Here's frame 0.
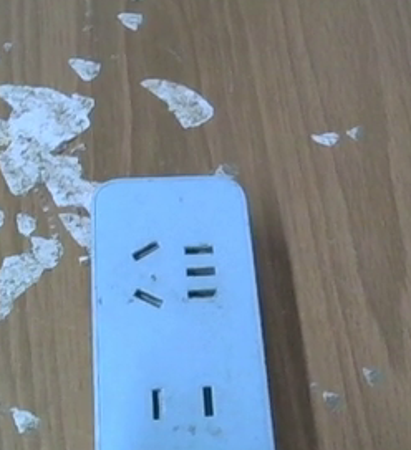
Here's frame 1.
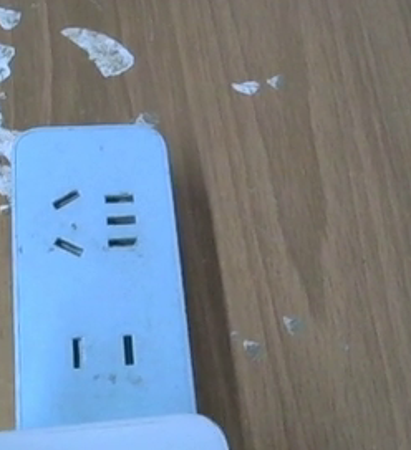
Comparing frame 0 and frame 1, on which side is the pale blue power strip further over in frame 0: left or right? Right
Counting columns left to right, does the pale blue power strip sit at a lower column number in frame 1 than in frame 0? Yes
